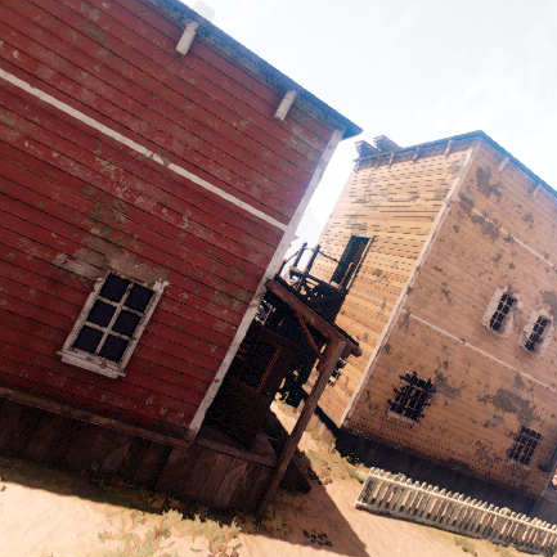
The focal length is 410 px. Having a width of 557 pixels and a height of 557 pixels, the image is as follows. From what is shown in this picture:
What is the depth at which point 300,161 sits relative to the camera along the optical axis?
23.1 feet

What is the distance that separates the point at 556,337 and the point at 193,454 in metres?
14.5

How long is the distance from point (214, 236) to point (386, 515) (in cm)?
861

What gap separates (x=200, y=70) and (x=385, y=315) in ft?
31.2

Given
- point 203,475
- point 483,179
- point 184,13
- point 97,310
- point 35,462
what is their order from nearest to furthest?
point 184,13, point 35,462, point 203,475, point 97,310, point 483,179

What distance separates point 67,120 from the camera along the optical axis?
230 inches

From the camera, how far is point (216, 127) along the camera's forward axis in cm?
650

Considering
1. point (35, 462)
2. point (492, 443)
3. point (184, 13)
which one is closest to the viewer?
point (184, 13)

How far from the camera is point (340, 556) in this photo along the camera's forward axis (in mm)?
7884

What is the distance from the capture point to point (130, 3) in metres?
5.86

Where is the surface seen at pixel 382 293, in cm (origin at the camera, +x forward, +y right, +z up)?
(1390, 354, -49)

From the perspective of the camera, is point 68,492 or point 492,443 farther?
point 492,443

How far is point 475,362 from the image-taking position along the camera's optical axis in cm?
1431

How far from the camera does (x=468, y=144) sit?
13187 mm

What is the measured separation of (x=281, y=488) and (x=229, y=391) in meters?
2.91

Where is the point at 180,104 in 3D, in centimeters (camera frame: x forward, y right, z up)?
(629, -150, 269)

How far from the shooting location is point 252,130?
669 centimetres

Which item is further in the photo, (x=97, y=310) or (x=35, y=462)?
(x=97, y=310)

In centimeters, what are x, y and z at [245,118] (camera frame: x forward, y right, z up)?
(662, -54, 261)

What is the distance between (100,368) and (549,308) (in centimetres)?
1539

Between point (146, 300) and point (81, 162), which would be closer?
point (81, 162)

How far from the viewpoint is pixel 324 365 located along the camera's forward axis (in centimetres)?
764

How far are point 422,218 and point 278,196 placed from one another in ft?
27.4
